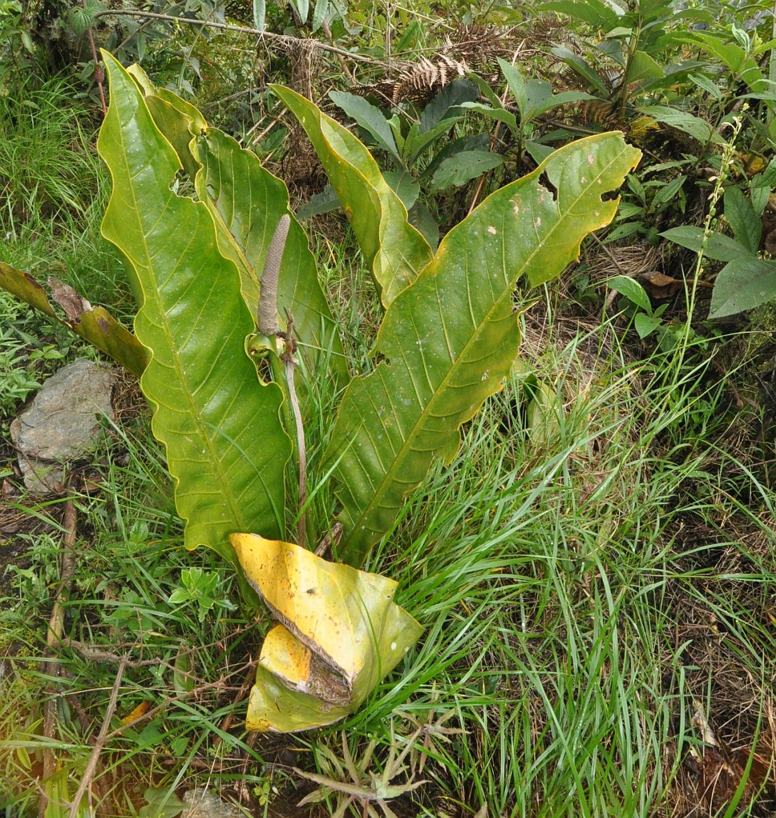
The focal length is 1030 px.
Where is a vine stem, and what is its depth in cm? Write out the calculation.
Pixel: (234, 28)
Edges: (97, 13), (379, 60)
Size in pixels = sqrt((379 - 97)^2 + (60 - 13)^2) = 286 px
Real size: about 54.7 cm
Distance = focal length * real size / size in pixels = 1030 * 54.7 / 286 = 197.0 cm
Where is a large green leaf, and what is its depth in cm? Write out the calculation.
Pixel: (191, 338)
Edges: (109, 56), (232, 559)
Size in pixels = sqrt((232 - 109)^2 + (559 - 56)^2) = 518 px
Real size: about 61.5 cm
Distance = focal length * real size / size in pixels = 1030 * 61.5 / 518 = 122.3 cm
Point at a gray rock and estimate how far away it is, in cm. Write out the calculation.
Pixel: (62, 422)
Edges: (25, 484), (96, 365)
Size in pixels = sqrt((96 - 25)^2 + (484 - 365)^2) = 139 px
Real size: about 22.6 cm
Distance = focal length * real size / size in pixels = 1030 * 22.6 / 139 = 167.5 cm
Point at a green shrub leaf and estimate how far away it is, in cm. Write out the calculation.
Pixel: (464, 168)
Edges: (431, 180), (499, 155)
Size in pixels = sqrt((499 - 431)^2 + (180 - 155)^2) = 72 px
Real size: about 12.7 cm
Distance = focal length * real size / size in pixels = 1030 * 12.7 / 72 = 181.7 cm
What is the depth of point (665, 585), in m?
1.579
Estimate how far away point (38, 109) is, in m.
2.161
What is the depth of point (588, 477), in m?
1.644
